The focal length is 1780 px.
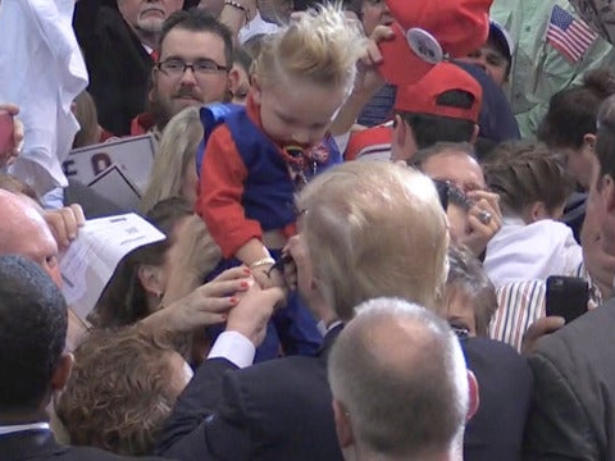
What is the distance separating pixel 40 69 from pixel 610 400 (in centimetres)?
342

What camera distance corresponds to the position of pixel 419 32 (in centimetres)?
567

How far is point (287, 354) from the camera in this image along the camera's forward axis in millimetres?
5216

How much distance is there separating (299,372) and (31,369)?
0.54 meters

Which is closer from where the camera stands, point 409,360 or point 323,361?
point 409,360

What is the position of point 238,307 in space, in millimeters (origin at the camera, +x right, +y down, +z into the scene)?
(-163, 184, 4248)

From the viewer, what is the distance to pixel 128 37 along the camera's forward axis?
327 inches

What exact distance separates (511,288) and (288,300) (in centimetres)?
67

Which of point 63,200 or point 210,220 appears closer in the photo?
point 210,220

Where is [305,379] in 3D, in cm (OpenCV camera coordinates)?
(0, 30, 359)

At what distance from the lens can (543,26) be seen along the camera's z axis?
8.76 meters

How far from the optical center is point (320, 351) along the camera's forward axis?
366 cm

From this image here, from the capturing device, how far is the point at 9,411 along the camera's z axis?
344 cm

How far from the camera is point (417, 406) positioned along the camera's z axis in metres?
3.01

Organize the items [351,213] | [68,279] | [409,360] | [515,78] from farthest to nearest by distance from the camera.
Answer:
[515,78]
[68,279]
[351,213]
[409,360]

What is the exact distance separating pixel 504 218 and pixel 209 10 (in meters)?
2.52

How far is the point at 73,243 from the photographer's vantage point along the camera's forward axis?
516cm

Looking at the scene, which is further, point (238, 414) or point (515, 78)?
point (515, 78)

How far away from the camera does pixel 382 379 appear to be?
3.03 meters

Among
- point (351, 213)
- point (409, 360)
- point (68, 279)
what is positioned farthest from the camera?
point (68, 279)

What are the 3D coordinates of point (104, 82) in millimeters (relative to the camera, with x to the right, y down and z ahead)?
(-944, -688, 8305)

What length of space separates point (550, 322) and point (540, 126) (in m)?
3.73

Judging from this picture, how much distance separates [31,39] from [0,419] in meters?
3.19
